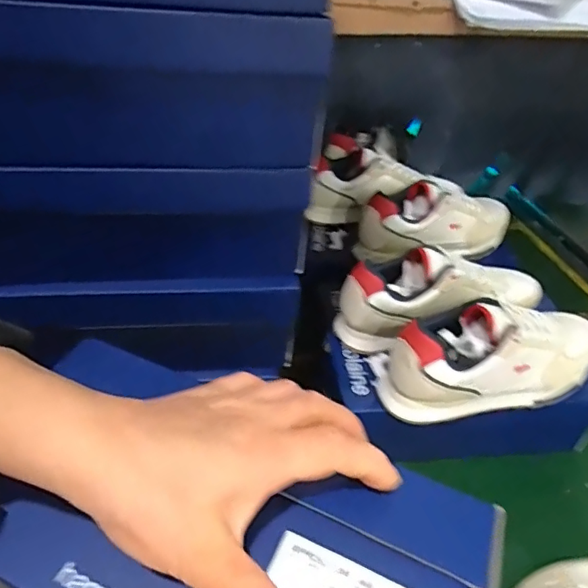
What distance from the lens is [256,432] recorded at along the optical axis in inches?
8.86

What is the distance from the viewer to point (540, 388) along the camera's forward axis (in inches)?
23.83

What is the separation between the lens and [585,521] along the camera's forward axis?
2.166 feet

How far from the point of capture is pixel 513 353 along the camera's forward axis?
553 mm

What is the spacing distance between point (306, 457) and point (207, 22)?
30.7 centimetres

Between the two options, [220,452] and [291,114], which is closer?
[220,452]

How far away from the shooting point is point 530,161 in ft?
3.389

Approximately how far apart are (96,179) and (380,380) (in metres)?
0.389

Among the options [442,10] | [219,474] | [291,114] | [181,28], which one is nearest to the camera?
[219,474]

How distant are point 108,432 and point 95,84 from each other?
0.307m

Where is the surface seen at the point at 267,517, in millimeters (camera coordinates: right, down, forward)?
(-12, 103, 241)

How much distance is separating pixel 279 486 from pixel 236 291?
315 millimetres

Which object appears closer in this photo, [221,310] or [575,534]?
[221,310]

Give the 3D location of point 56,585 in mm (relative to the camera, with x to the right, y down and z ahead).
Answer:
(-98, 120, 215)

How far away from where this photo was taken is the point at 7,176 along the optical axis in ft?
1.389

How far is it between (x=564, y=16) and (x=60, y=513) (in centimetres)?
86.9

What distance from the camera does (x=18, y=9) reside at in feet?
1.144

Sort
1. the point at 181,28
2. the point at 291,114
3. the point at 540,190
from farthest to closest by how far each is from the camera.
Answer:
the point at 540,190
the point at 291,114
the point at 181,28

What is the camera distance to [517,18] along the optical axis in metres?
0.725

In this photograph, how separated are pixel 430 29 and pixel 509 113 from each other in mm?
231

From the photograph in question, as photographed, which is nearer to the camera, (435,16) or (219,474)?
(219,474)

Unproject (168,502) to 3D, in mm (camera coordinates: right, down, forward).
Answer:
(-48, 79, 199)

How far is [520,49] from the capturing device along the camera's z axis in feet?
2.673
